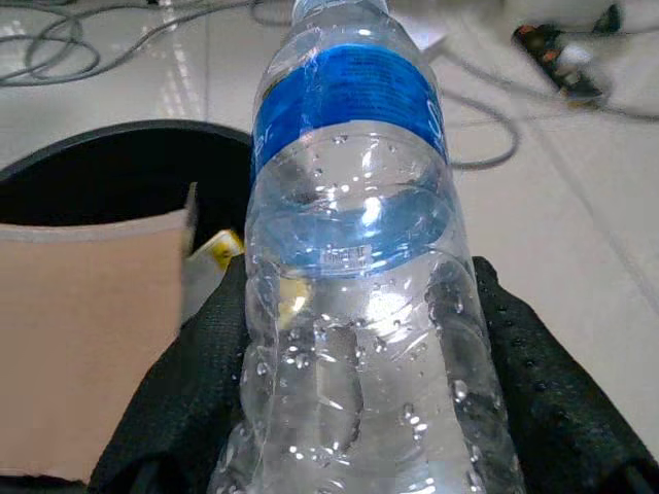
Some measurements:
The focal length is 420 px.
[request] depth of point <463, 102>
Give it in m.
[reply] 0.744 m
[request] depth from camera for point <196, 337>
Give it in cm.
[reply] 6.7 cm
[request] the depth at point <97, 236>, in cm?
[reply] 25.2 cm
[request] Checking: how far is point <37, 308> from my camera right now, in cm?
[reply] 22.2 cm
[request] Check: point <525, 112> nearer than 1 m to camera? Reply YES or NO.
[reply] YES
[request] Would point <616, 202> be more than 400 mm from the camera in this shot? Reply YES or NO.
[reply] YES
